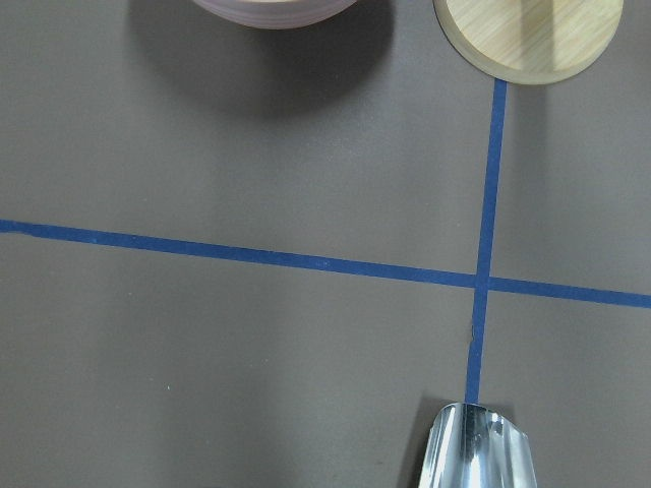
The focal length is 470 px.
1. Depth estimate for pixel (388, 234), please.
35.5 cm
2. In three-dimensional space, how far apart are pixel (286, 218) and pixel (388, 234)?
7.8 cm
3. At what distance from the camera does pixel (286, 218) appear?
35.2 cm
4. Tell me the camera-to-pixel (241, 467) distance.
33.7 cm
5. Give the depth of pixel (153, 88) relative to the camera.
35.5 cm
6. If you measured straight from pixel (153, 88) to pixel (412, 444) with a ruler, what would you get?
32.8 cm
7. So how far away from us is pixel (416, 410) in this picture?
34.5 cm
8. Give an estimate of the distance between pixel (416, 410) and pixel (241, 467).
13.3 cm
